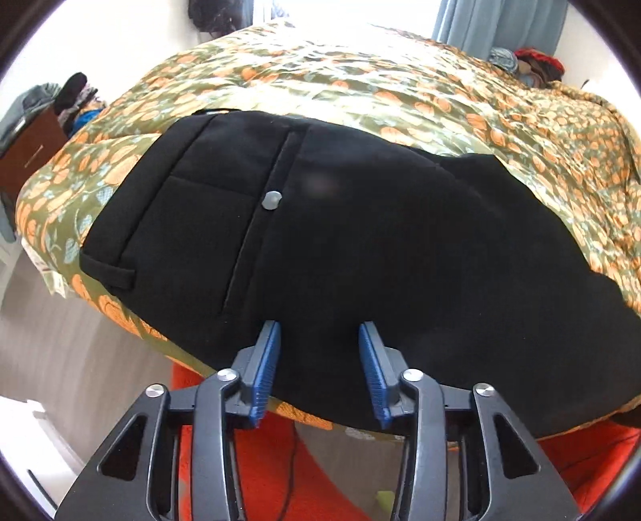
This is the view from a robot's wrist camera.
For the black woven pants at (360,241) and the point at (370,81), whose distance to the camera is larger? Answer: point at (370,81)
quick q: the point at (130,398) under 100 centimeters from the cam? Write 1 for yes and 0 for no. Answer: 1
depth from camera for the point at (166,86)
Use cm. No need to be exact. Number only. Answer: 32
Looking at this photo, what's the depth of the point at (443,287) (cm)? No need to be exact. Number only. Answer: 12
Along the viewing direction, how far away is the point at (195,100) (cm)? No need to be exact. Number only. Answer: 26
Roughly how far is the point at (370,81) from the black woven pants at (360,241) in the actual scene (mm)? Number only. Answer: 354
